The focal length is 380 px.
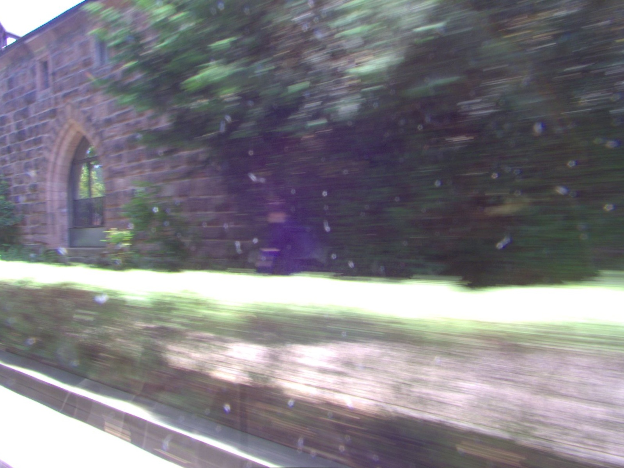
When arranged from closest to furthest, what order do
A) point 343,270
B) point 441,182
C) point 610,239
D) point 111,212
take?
point 610,239
point 441,182
point 343,270
point 111,212

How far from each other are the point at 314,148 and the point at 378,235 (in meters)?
1.76

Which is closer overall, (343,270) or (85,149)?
(343,270)

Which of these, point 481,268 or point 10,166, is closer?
point 481,268

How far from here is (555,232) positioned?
4.94 meters

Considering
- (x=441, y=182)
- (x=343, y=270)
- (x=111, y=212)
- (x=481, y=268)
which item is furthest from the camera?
(x=111, y=212)

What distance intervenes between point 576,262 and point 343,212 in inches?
117

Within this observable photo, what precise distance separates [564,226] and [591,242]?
298 mm

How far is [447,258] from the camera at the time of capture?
7463mm

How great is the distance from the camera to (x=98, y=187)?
16.3 metres

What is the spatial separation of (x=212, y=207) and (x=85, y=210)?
7161 millimetres

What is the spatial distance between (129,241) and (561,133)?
922cm

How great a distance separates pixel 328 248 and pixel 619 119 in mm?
3824

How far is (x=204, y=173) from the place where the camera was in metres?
10.5

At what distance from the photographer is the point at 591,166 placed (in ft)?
15.1

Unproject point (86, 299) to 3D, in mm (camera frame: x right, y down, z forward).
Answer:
(-1844, 515, 3039)

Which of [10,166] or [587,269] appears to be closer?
[587,269]

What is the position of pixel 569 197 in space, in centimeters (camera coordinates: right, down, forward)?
(317, -44, 489)

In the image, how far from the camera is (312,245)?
510cm

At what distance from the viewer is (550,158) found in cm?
488

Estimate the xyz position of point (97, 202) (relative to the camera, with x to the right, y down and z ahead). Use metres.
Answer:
(-8.02, -1.13, 13.96)

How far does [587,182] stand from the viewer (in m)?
4.53

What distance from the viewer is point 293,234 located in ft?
16.9
